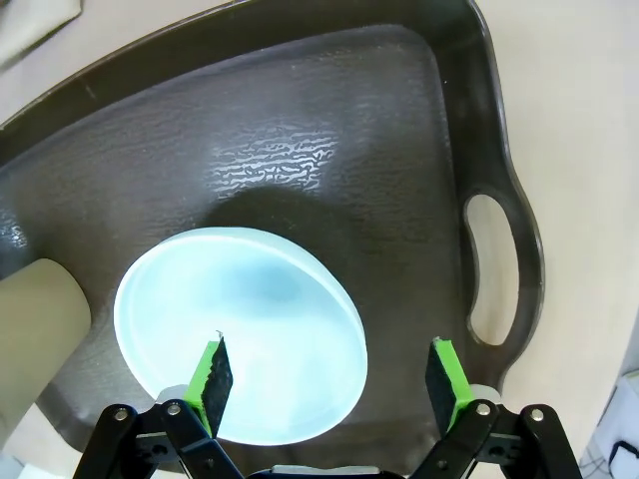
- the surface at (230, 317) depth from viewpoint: 0.160m
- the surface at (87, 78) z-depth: 0.131m
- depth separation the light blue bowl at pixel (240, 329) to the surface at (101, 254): 0.031m
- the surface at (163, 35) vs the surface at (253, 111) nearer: the surface at (163, 35)
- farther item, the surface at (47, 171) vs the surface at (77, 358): the surface at (77, 358)
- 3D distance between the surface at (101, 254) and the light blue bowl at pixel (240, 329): 0.106m
